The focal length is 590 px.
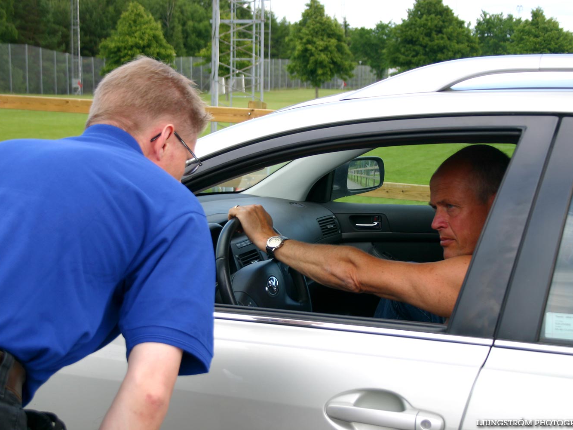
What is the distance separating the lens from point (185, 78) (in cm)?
151

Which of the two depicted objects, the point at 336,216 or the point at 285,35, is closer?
the point at 336,216

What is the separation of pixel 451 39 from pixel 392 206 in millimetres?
40286

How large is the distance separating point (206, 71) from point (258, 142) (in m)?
41.4

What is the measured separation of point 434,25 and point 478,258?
1658 inches

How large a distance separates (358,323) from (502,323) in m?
0.34

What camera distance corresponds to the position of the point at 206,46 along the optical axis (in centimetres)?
4926

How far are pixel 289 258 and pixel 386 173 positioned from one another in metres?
6.92

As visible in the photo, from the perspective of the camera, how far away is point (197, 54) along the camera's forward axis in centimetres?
4404

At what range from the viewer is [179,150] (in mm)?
1476

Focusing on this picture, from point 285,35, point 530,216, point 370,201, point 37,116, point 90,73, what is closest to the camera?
point 530,216

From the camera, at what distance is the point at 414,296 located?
5.80 ft

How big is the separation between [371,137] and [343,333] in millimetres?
531

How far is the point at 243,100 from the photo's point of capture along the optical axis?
35.5m

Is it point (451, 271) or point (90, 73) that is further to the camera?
point (90, 73)

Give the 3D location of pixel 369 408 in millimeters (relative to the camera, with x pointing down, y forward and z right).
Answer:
(437, 1336, 187)

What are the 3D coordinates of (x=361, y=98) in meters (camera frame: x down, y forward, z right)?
(-0.34, 1.74, 0.22)

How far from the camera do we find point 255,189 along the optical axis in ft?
10.9

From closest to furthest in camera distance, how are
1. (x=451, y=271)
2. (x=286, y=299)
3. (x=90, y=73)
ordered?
(x=451, y=271)
(x=286, y=299)
(x=90, y=73)

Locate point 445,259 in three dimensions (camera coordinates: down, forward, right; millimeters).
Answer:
(159, 2137, 575)

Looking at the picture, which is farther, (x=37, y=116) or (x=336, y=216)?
(x=37, y=116)

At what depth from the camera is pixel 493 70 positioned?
1.73m

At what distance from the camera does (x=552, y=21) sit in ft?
131
